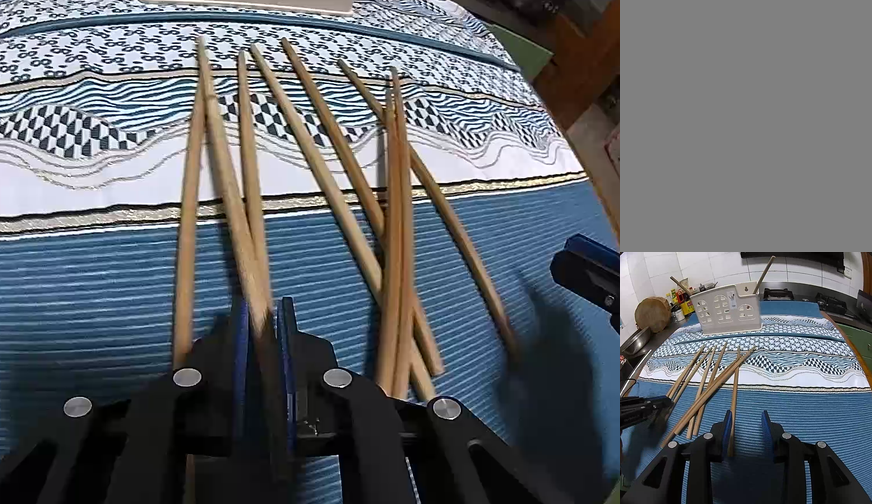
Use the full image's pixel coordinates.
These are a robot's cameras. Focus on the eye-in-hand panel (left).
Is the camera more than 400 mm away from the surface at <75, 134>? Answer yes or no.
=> No
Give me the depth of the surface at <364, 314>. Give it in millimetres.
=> 160 mm
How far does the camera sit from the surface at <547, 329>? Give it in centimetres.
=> 19.9 cm
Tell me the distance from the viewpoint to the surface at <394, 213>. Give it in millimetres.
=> 176 mm
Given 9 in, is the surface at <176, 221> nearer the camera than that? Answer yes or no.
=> Yes
